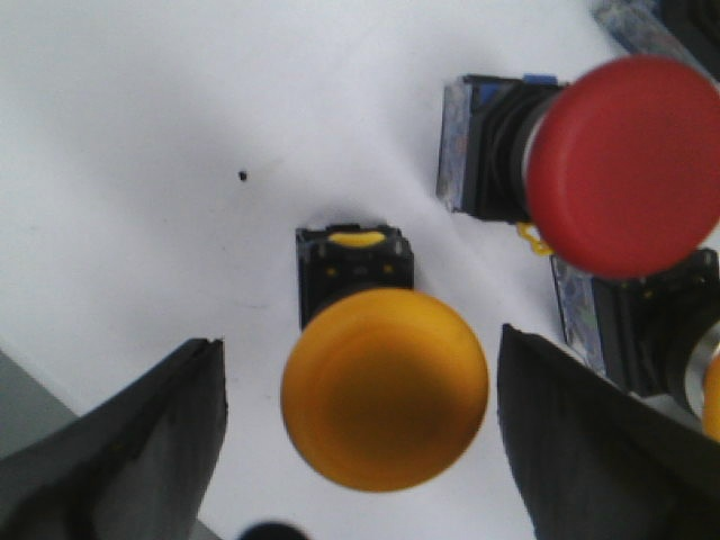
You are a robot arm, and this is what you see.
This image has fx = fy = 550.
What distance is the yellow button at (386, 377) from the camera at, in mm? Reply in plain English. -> The yellow button at (386, 377) appears at a camera distance of 97 millimeters.
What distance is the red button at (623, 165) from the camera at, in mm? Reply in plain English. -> The red button at (623, 165) appears at a camera distance of 95 millimeters.
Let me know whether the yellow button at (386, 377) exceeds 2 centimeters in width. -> Yes.
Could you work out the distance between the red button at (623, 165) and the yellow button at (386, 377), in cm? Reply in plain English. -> The direct distance between the red button at (623, 165) and the yellow button at (386, 377) works out to 5.5 centimeters.
